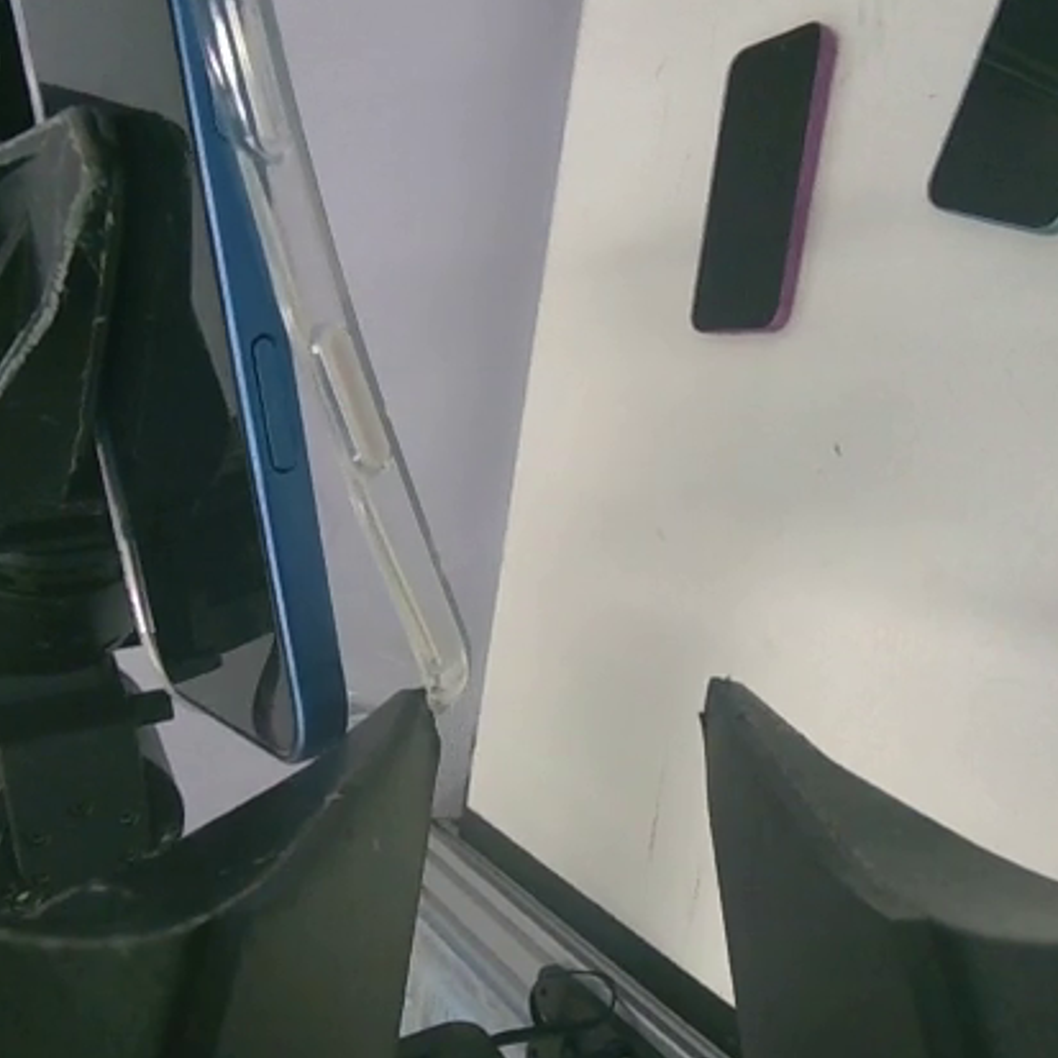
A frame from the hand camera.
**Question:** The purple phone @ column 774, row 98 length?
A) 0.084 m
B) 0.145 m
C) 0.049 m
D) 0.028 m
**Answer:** B

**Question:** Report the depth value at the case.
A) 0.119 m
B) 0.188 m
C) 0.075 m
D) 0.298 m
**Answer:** A

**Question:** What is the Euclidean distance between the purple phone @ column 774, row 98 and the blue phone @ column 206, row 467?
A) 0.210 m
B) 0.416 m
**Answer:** B

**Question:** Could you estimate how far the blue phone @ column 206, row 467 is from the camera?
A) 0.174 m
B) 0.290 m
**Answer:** A

